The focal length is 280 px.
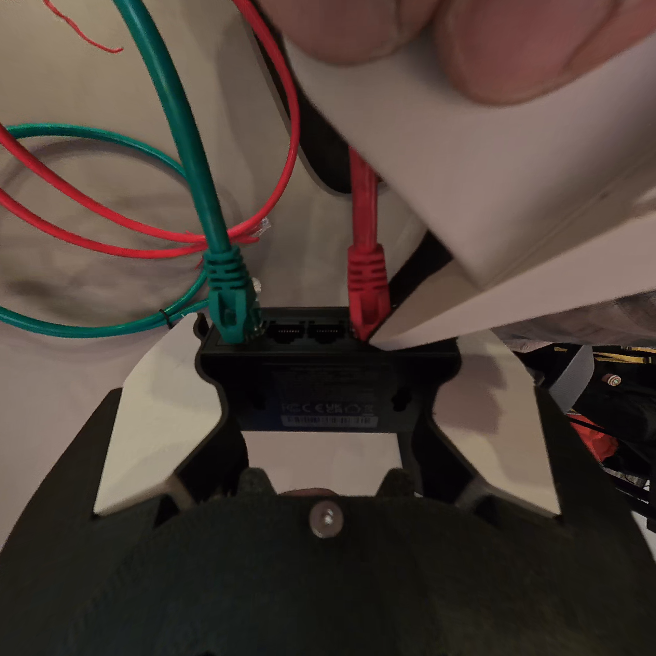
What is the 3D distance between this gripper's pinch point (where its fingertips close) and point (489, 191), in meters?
0.108

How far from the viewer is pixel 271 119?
8.94 inches

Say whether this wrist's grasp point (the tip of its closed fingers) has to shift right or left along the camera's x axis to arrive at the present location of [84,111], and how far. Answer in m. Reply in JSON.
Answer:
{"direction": "left", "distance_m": 0.153}

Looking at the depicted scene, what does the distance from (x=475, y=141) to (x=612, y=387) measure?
1822mm

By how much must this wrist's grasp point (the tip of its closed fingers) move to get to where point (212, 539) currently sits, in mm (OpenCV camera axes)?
(-20, 46, -96)

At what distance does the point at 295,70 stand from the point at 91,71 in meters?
0.237

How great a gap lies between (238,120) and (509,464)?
0.271 meters

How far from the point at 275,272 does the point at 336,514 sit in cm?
22.0

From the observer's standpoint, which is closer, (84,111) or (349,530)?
(349,530)

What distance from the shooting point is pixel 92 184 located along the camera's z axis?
0.179 m

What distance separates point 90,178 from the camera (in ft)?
0.586

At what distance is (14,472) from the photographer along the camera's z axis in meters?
0.182

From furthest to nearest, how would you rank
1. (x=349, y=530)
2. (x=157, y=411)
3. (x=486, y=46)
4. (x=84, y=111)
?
1. (x=84, y=111)
2. (x=157, y=411)
3. (x=349, y=530)
4. (x=486, y=46)

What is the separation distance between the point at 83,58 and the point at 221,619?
279 mm

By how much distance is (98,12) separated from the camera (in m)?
0.169

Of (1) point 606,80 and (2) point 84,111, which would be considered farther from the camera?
(2) point 84,111

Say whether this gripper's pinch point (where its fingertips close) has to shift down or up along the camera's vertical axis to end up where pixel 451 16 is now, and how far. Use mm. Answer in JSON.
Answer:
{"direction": "up", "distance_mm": 20}

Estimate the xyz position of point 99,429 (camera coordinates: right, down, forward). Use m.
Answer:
(-0.057, 0.025, 0.069)

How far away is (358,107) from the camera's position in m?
0.034

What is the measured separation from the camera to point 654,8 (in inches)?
0.98

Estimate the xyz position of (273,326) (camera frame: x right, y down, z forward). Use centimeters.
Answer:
(-1.9, -0.1, 9.8)

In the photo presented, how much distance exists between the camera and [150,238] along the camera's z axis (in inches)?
7.85

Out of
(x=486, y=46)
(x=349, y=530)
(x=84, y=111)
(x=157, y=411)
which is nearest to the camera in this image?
(x=486, y=46)

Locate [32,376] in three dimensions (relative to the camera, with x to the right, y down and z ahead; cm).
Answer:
(-19.2, 3.2, 17.9)

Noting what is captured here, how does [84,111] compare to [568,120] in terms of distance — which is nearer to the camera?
[568,120]

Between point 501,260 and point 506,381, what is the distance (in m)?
0.055

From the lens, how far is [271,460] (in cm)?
27.4
